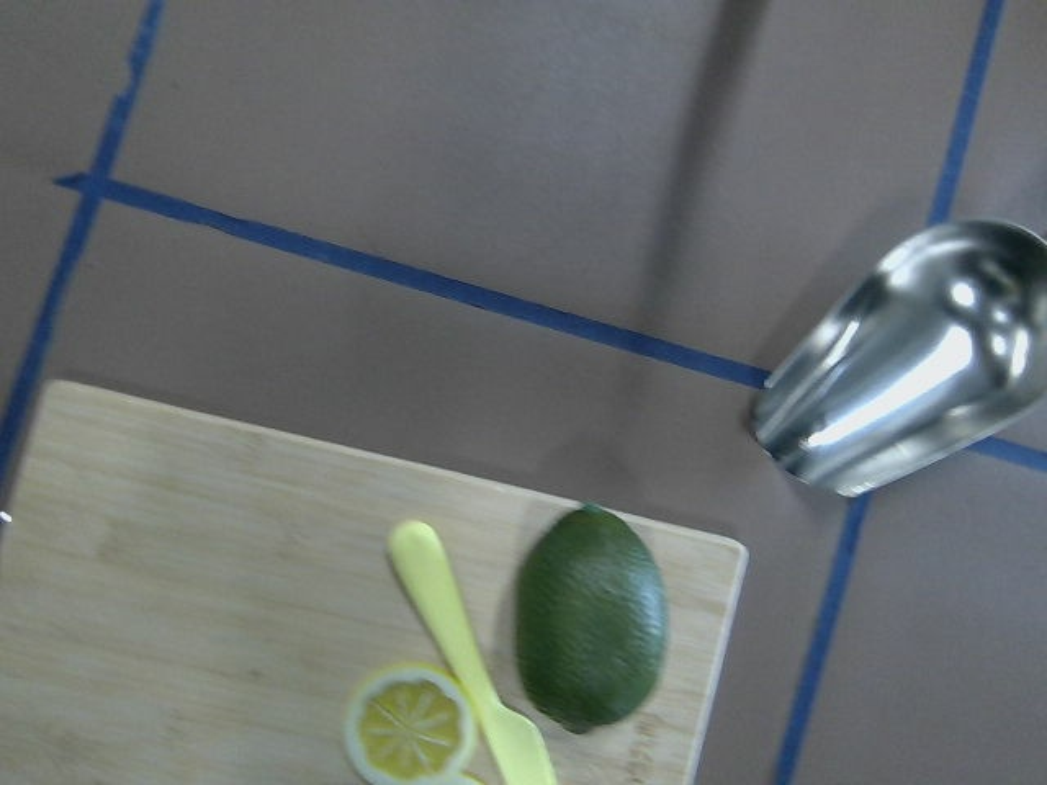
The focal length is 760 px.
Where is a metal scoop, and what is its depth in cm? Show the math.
Position in the image: (928, 358)
Edge pixels: (852, 292), (990, 434)
Size in pixels = √((990 - 852)² + (434 - 292)²) = 198 px
Real size ≈ 9.2 cm
Depth = focal length × real size / size in pixels = 760 × 9.2 / 198 = 35.3 cm
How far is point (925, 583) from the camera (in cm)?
37.9
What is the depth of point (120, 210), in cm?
35.9
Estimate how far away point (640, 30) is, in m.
0.381
